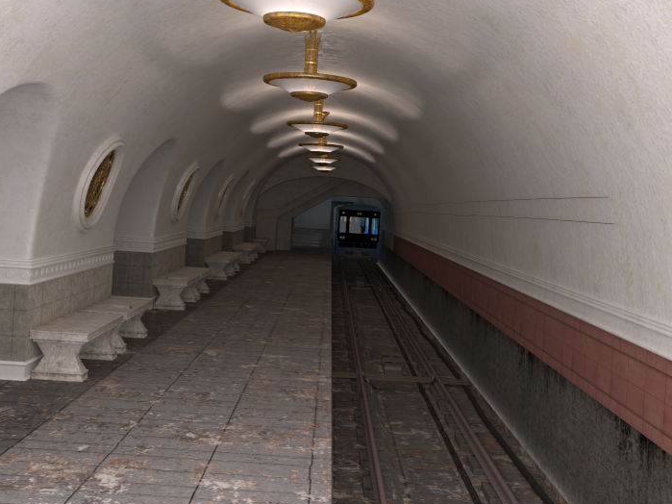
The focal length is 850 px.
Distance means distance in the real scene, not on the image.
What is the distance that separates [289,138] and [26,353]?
15929 mm

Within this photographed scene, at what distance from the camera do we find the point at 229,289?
61.0ft

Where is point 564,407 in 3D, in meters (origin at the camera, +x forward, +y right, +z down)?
(9.44, 2.49, 1.69)

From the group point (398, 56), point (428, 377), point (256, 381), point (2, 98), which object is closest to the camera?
point (2, 98)

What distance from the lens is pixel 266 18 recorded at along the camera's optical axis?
529 centimetres

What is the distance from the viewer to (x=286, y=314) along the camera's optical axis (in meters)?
15.1

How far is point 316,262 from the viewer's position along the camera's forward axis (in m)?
29.4

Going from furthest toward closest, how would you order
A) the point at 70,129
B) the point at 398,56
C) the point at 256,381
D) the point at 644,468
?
the point at 398,56 → the point at 256,381 → the point at 70,129 → the point at 644,468

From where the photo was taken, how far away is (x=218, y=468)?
20.6ft

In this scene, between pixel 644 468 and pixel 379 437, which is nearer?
pixel 644 468

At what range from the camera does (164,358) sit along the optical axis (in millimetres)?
10342

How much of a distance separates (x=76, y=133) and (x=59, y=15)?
2.56 meters

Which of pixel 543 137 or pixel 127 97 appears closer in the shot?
pixel 543 137

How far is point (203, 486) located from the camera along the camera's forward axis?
5874 millimetres

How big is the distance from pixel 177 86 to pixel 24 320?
3.62 meters

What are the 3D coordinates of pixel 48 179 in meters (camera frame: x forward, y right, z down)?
(8.58, -2.92, -0.74)

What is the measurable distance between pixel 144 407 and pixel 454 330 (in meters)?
10.6

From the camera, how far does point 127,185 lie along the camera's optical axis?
11.9 m

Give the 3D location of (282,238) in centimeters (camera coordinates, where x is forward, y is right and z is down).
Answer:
(3564, -225, -59)

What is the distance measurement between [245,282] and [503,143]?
36.9 feet

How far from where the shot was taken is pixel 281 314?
15110mm

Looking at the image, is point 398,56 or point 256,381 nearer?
point 256,381

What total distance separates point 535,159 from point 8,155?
5492mm
